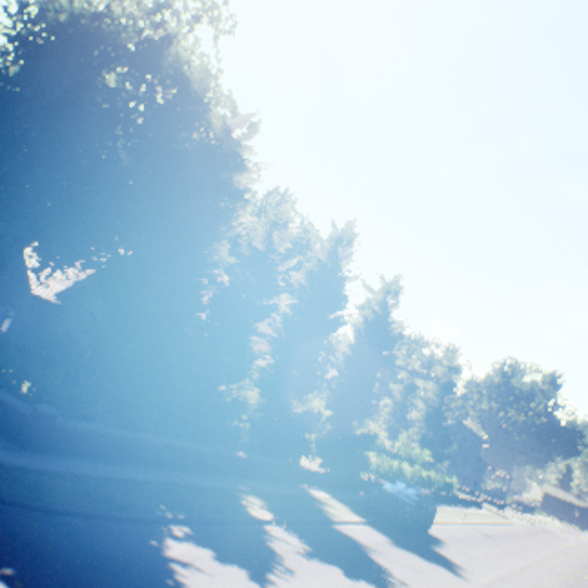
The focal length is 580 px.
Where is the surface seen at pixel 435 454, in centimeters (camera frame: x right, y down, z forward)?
(1727, 1921, 7017)

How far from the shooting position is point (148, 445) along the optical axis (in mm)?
16018

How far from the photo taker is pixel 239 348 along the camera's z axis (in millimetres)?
19869

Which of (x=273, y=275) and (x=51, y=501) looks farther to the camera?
(x=273, y=275)

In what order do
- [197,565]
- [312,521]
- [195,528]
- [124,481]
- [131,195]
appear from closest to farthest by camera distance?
[197,565], [195,528], [124,481], [312,521], [131,195]

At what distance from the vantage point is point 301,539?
14782 mm

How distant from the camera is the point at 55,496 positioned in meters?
10.5

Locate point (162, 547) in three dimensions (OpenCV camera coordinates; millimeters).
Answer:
(-2216, 4320, 10368)

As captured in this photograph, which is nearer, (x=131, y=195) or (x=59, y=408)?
(x=59, y=408)

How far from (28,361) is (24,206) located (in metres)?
5.16

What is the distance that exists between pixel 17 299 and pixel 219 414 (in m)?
15.3

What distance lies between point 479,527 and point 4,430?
31.4m

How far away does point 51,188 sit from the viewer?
18.4 m

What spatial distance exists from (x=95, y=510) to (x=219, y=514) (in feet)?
12.4

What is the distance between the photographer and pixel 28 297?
29032 mm

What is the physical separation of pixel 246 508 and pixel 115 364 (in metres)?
5.00

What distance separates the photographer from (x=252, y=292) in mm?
19411

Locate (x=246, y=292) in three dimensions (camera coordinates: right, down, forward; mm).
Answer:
(-1516, -94, 19392)

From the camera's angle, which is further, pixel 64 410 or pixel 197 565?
pixel 64 410

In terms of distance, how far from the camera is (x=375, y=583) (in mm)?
13263

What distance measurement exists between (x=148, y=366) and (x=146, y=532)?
20.2 ft

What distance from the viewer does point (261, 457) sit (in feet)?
68.6

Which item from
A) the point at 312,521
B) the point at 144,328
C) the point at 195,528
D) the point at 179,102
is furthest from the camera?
the point at 179,102
